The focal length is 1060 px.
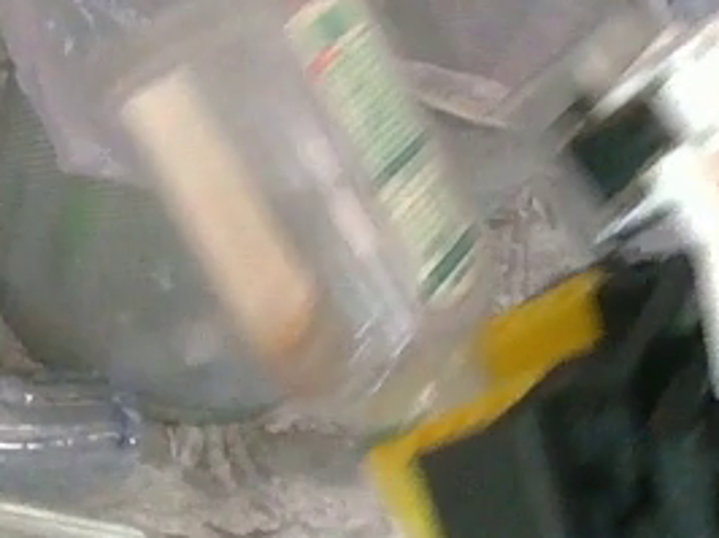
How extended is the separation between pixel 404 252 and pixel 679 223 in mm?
68

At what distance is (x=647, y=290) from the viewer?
0.856 feet

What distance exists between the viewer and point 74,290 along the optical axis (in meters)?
0.515

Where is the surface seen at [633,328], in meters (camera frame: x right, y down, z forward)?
(0.063, 0.014, 0.240)

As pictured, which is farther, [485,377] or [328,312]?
[485,377]

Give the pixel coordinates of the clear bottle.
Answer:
[279,179]

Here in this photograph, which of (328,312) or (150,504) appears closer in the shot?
(328,312)

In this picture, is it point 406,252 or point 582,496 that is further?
point 406,252

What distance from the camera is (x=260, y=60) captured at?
24.4cm

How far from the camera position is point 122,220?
46.4 centimetres

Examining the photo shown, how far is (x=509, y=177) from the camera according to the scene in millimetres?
405

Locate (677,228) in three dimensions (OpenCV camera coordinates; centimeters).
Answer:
(6.5, -0.8, 21.4)

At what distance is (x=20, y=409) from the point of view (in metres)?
0.494

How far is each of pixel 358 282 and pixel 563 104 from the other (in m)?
0.069

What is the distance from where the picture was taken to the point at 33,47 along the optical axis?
39.3cm

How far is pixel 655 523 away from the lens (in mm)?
218

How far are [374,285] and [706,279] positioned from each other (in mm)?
79

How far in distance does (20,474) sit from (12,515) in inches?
1.57
